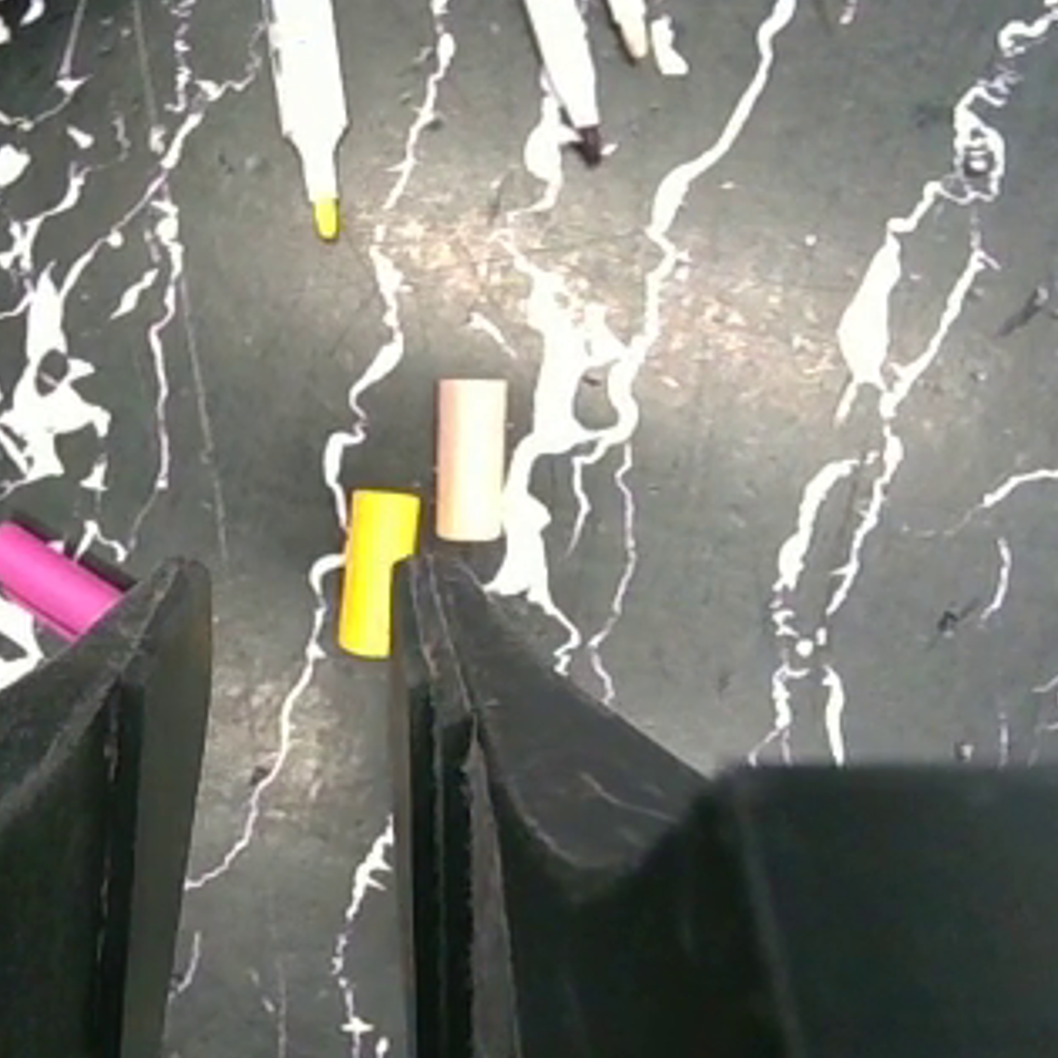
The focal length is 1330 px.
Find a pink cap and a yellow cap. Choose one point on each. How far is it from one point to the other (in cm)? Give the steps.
Pink cap: pixel (18, 562), depth: about 25.3 cm
Yellow cap: pixel (384, 518), depth: about 25.2 cm
Offset across the image: about 7.1 cm
Depth offset = 25.3 - 25.2 = 0.1 cm
Distance = sqrt(offset across the image^2 + depth offset^2) = sqrt(7.1^2 + 0.1^2) = 7.1 cm
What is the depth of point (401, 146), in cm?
25.5
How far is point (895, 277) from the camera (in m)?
0.251
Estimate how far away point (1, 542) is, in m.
0.254
